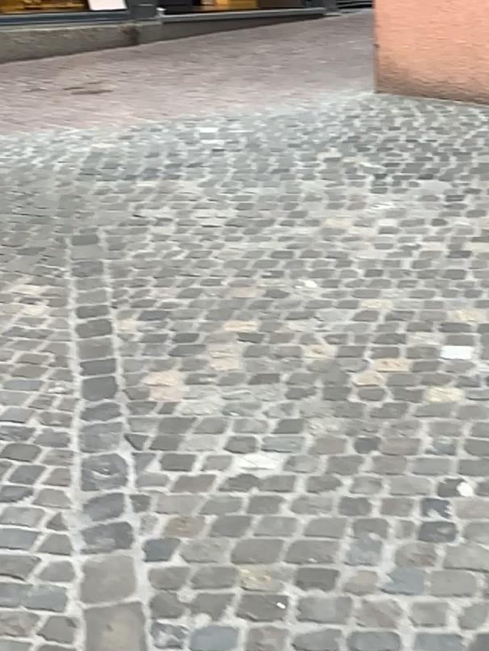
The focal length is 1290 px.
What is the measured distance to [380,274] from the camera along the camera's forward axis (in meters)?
4.45

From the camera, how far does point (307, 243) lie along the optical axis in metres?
4.82

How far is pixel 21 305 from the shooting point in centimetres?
439

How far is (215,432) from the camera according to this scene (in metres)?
3.40

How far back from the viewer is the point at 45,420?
353 centimetres

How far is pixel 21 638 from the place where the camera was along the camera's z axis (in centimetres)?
257

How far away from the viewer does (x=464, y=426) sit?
3302 mm
